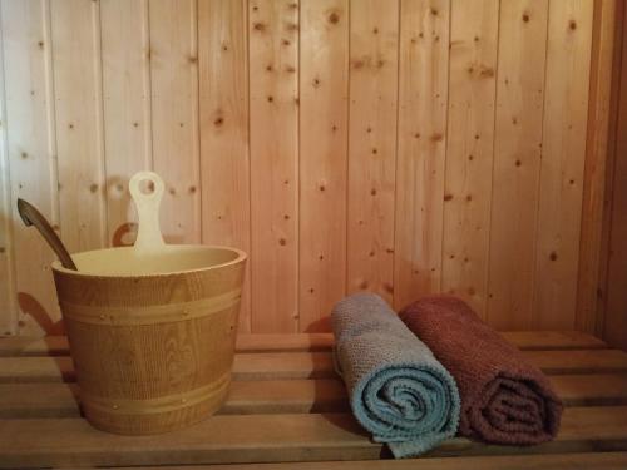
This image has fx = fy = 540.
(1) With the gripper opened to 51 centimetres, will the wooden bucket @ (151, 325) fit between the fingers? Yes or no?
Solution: yes
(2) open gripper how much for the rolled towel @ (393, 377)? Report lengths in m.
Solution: around 0.112 metres
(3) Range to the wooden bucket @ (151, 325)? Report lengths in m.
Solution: around 0.614 metres
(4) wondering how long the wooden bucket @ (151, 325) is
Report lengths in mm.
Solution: around 305 millimetres
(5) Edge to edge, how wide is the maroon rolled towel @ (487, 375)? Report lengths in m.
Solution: around 0.110 metres
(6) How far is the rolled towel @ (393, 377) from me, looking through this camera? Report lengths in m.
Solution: around 0.626 metres
